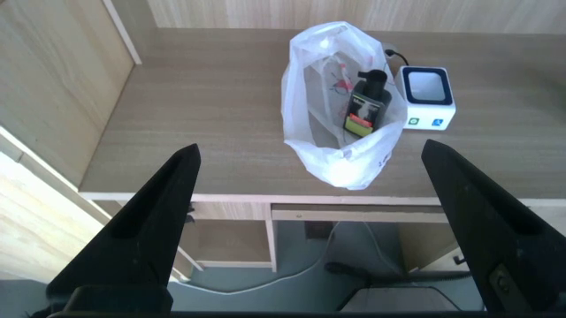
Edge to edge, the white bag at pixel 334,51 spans 21.3 cm.
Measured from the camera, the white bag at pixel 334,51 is 59.1 cm away.
